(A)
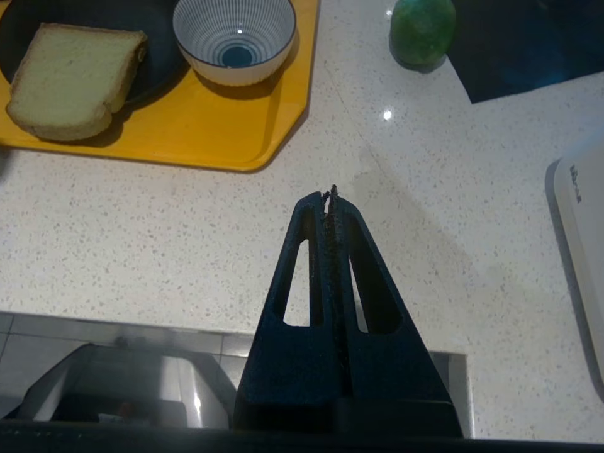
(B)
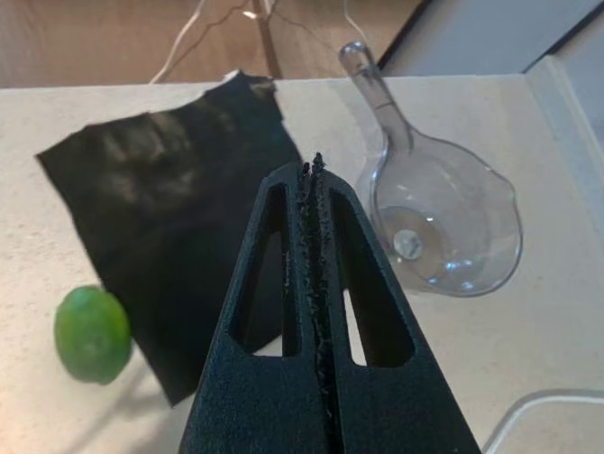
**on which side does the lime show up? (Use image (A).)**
right

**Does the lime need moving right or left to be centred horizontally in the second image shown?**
right

